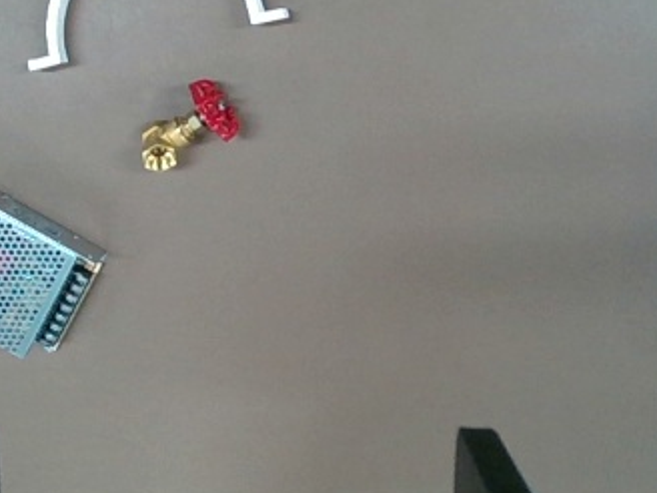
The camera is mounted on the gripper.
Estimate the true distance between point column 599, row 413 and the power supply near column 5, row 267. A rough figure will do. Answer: Somewhere around 496 millimeters.
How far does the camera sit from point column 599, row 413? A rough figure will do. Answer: Somewhere near 670 millimeters.
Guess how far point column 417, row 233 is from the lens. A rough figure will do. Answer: The depth is 627 millimeters.
